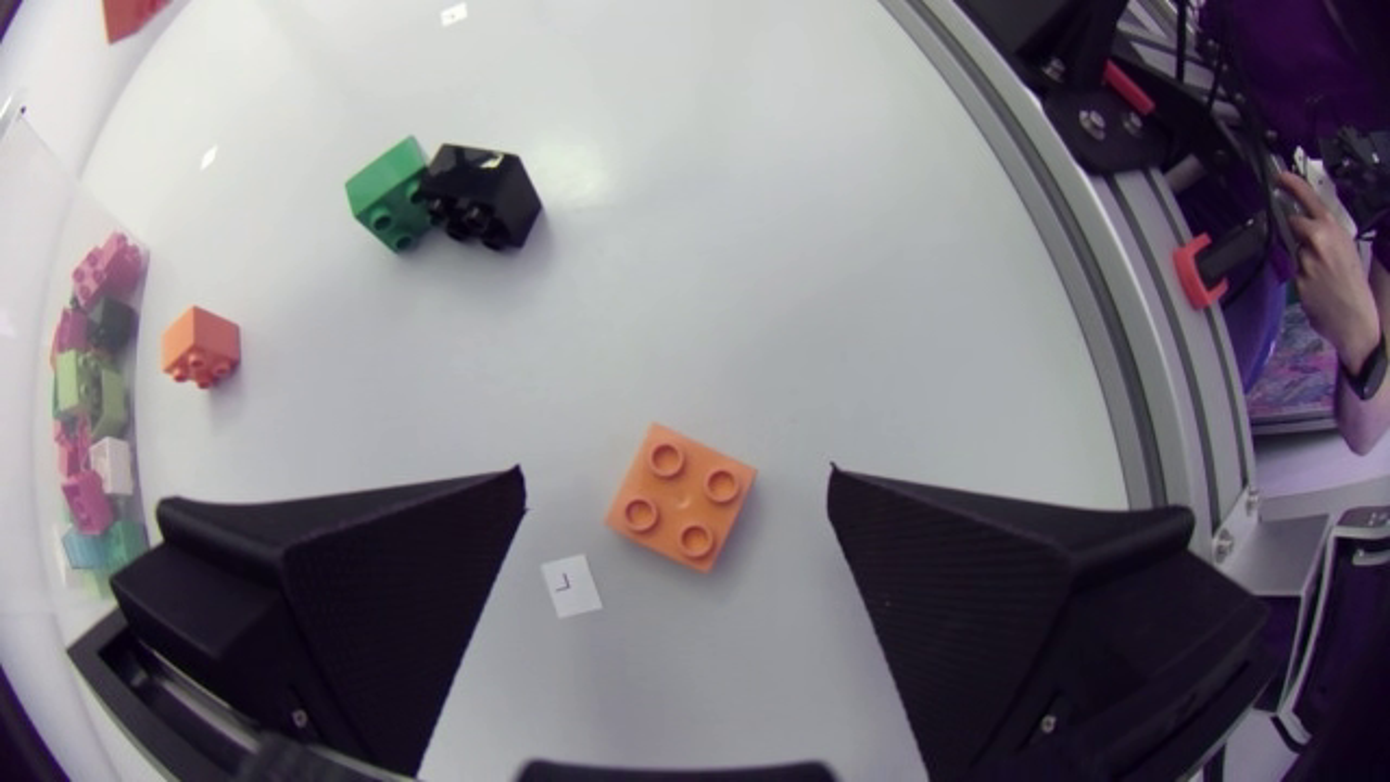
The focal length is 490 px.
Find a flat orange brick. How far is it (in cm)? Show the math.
Pixel: (683, 500)
Edges: (654, 550), (706, 445)
Size in pixels = sqrt((706 - 654)**2 + (550 - 445)**2) = 117 px
Physical size ~ 3.2 cm
Distance = focal length * physical size / size in pixels = 490 * 3.2 / 117 = 13.4 cm
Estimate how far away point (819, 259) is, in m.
0.163
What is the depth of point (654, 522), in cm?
12.3
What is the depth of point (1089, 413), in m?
0.147
